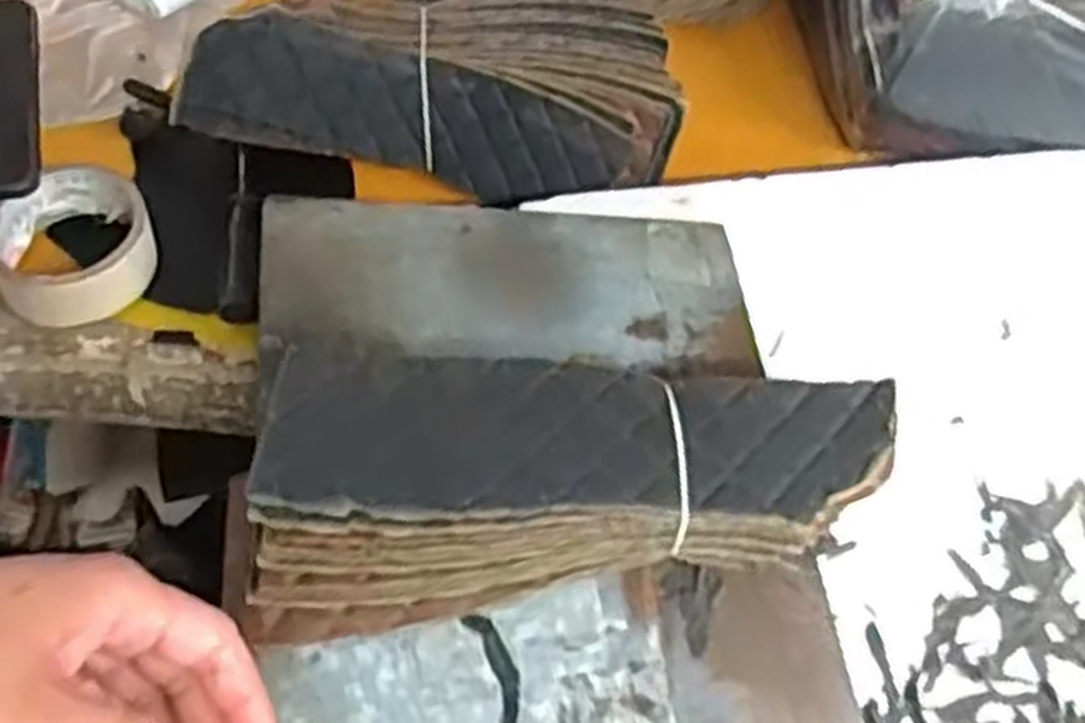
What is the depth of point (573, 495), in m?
0.433
